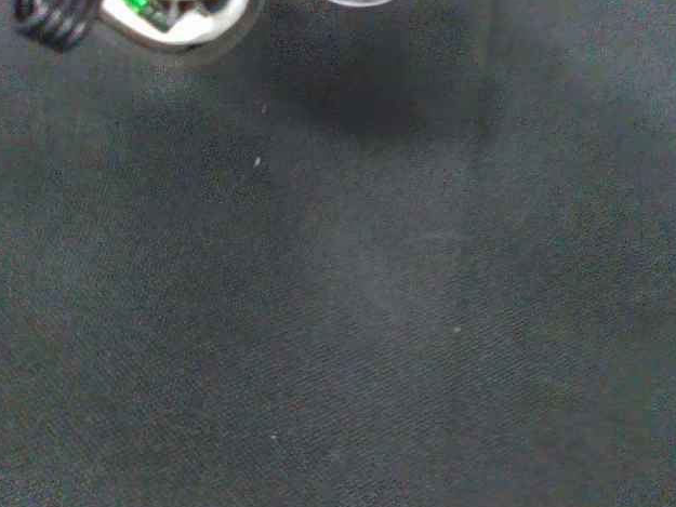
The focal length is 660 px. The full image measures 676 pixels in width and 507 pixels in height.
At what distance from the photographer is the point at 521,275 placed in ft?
0.486

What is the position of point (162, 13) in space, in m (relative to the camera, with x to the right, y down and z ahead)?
(-0.038, -0.052, 0.144)

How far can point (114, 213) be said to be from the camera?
0.422ft

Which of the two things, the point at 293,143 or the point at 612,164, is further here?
the point at 612,164

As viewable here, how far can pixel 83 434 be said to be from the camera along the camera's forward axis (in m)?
0.113

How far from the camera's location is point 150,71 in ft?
0.470

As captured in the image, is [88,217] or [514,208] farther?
[514,208]

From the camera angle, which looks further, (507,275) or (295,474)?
(507,275)

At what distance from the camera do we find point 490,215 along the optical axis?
0.152m

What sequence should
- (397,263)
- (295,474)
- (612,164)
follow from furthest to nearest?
(612,164) > (397,263) > (295,474)

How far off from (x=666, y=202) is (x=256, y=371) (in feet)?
0.370

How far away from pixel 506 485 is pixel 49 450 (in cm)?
8.4

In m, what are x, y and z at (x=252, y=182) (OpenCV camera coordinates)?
(-0.018, -0.015, 0.139)

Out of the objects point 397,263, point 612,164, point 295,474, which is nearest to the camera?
point 295,474

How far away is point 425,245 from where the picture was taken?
14.4cm

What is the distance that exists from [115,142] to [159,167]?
1.0 centimetres

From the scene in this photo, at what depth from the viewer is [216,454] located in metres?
0.117

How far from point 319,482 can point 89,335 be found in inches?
1.93

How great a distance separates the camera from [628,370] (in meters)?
0.146

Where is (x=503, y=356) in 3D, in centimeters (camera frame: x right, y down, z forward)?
(3.5, 2.2, 13.9)

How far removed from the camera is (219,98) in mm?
145

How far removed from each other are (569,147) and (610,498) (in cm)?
8.3

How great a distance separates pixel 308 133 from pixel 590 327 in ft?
0.250
